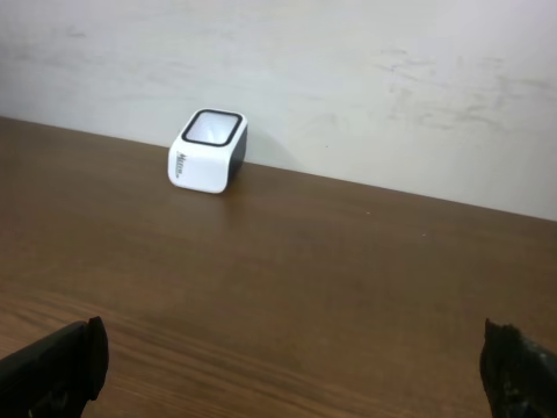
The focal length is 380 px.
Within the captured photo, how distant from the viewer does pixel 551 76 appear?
49.5 centimetres

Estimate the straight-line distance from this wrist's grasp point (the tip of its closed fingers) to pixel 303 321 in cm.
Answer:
25.7

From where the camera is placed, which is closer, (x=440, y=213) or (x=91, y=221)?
(x=91, y=221)

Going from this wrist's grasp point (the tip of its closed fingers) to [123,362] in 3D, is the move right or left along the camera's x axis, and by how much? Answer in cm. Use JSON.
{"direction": "left", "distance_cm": 11.9}

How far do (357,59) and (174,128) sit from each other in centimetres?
33.6

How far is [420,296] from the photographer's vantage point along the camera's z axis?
0.387 metres

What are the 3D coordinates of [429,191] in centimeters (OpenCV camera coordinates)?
(24.6, -2.9, 60.6)

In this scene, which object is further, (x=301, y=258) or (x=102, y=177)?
(x=102, y=177)

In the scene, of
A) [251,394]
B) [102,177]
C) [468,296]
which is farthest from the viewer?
[102,177]

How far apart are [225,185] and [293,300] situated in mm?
227

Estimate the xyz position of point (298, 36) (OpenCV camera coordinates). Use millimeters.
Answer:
(30, -255, 555)

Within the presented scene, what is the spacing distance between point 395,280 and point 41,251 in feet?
1.241

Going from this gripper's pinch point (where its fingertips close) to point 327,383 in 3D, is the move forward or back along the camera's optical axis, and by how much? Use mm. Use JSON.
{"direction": "forward", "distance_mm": 192}

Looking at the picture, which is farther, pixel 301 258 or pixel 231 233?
pixel 231 233

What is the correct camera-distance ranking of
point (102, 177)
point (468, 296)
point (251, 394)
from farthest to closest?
point (102, 177), point (468, 296), point (251, 394)

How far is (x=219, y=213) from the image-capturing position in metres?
0.500

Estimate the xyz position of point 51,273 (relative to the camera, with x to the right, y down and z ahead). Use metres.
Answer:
(-0.221, 0.063, 0.368)

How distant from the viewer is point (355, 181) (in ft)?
2.075

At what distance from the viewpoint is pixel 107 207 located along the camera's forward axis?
48.9cm

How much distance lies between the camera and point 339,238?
0.474m

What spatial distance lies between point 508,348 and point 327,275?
32.6 centimetres

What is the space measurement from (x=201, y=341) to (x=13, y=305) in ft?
0.556

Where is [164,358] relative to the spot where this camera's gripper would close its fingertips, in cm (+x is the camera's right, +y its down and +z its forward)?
(-9.0, 8.2, 19.9)

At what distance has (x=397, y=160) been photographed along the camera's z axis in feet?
1.966

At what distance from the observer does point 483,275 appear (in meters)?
0.431

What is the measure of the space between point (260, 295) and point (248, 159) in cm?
34.5

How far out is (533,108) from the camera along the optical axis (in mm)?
517
